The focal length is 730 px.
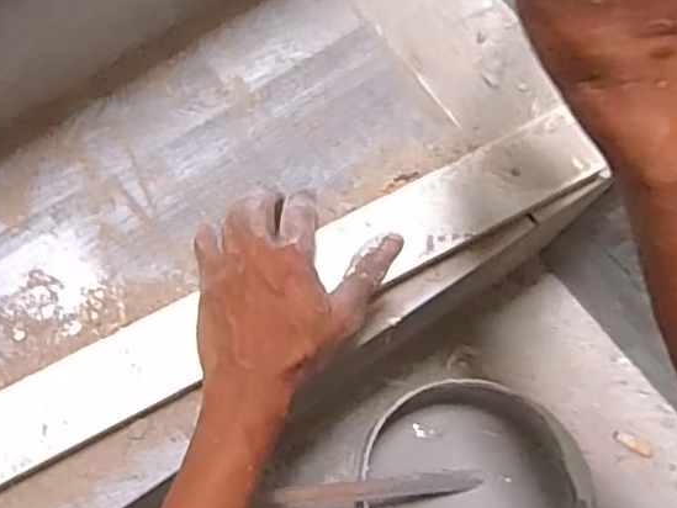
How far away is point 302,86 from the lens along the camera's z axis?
22.00 inches

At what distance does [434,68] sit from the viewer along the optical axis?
0.583m

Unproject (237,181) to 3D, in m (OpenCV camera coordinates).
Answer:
(-0.074, -0.050, 0.524)

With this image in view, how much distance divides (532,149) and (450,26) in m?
0.122

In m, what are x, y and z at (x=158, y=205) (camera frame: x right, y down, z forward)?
(-0.129, -0.034, 0.509)

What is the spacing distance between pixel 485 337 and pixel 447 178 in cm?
23.3

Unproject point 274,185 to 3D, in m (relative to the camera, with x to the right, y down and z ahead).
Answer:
(-0.048, -0.047, 0.527)

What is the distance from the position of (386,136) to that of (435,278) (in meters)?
0.111

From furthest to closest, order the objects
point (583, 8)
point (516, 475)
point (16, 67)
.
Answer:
point (516, 475), point (16, 67), point (583, 8)

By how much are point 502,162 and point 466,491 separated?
284 mm

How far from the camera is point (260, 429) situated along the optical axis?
40.9 cm

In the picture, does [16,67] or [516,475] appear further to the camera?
[516,475]

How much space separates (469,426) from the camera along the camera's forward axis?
66.2 centimetres

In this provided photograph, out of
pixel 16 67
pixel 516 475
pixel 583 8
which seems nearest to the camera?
pixel 583 8

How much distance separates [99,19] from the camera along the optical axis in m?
0.484

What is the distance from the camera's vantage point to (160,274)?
49.3cm

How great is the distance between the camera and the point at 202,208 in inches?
20.19

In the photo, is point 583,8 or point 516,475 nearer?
point 583,8

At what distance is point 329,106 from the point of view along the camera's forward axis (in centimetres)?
55.6

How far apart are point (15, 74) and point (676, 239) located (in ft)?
1.289

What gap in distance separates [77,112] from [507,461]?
0.463 metres

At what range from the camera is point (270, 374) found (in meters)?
0.424
